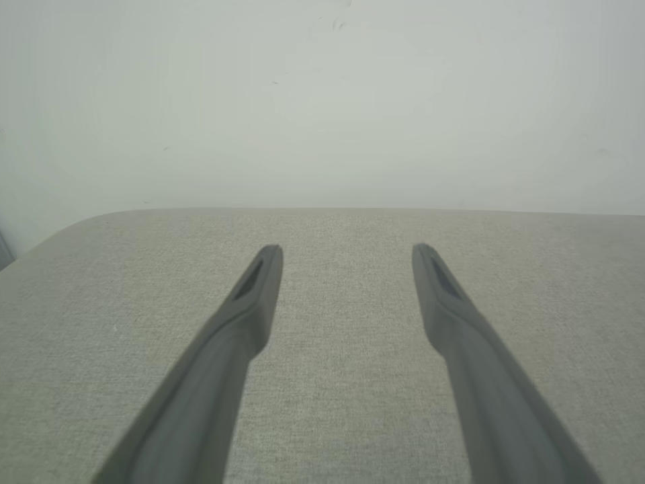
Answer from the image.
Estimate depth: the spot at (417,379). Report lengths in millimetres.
230 mm
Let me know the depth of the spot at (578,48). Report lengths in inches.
20 in
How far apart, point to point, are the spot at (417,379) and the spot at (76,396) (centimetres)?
23 cm
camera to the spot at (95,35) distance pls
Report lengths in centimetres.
54 cm
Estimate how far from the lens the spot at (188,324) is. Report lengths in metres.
0.28 m
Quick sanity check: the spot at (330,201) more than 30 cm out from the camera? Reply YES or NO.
YES
